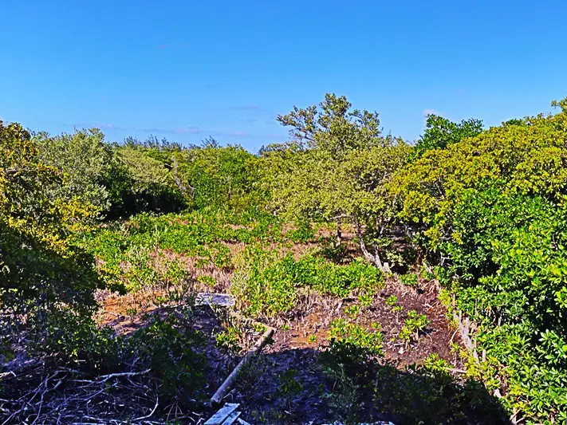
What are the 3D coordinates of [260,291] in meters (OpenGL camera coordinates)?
(-0.54, -1.85, -9.99)

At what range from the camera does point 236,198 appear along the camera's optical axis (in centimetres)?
2892

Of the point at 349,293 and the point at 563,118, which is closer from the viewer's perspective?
the point at 349,293

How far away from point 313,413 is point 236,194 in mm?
23968

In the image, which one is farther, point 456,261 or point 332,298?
point 332,298

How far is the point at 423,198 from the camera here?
10179mm

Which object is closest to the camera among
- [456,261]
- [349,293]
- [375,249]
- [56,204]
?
[56,204]

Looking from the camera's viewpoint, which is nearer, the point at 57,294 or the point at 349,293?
the point at 57,294

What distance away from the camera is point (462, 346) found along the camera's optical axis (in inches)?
319

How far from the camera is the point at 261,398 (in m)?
6.46

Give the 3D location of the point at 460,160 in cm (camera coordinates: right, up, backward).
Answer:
(427, 125, -1016)

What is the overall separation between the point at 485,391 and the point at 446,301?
9.28 feet

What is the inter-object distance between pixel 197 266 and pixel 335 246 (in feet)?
16.8

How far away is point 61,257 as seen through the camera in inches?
238

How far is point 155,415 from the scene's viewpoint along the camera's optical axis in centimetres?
550

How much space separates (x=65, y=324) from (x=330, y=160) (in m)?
9.68

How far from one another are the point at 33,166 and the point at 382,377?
20.6ft

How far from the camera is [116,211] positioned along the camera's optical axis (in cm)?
2662

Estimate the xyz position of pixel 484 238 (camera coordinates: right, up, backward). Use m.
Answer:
(3.56, -0.45, -7.46)

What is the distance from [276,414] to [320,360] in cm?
143

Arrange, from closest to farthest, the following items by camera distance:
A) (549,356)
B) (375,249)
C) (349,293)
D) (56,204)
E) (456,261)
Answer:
1. (549,356)
2. (56,204)
3. (456,261)
4. (349,293)
5. (375,249)

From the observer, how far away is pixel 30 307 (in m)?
4.95

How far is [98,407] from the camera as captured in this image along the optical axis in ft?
17.8
